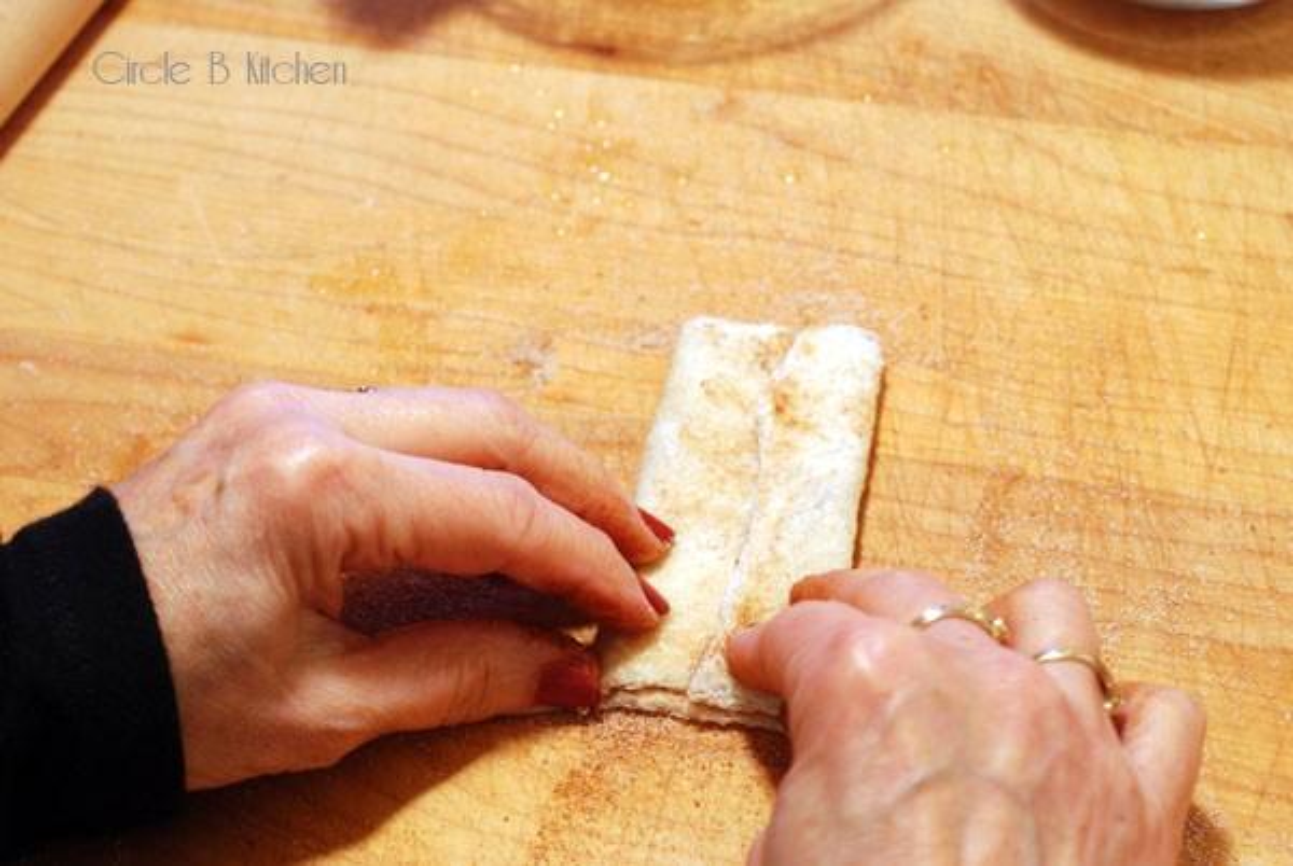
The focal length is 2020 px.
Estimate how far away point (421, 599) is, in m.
0.501
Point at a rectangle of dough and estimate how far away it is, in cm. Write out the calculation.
Location: (746, 500)
Endpoints: (673, 711), (811, 328)
Size in the image = sqrt((811 - 673)^2 + (711 - 328)^2) = 407 px
Actual size: about 10.3 cm
Distance from the camera = focal length * actual size / size in the image = 2020 * 10.3 / 407 = 51.1 cm
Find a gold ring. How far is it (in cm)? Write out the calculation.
Location: (966, 617)
Endpoints: (921, 612), (1009, 630)
Size in the image = sqrt((1009 - 921)^2 + (630 - 612)^2) = 90 px
Actual size: about 2.0 cm
Distance from the camera = focal length * actual size / size in the image = 2020 * 2.0 / 90 = 44.9 cm
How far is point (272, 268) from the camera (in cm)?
58.3
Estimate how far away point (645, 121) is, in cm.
60.6
